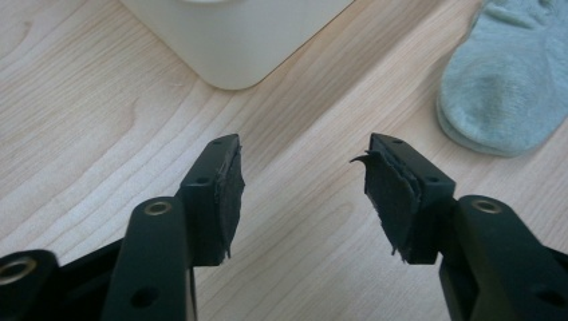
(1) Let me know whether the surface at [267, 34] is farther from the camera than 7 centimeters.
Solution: Yes
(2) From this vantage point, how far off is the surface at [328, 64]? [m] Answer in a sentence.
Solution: The surface at [328, 64] sits 0.182 meters from the camera.
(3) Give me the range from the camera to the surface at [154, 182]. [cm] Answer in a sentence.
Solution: The z-distance from the camera to the surface at [154, 182] is 15.8 centimeters.
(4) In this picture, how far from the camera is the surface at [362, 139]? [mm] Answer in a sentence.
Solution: The camera is separated from the surface at [362, 139] by 167 millimeters.
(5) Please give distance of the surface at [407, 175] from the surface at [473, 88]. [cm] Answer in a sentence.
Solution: The actual distance between the surface at [407, 175] and the surface at [473, 88] is close to 10.1 centimeters.
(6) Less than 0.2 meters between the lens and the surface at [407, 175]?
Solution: Yes
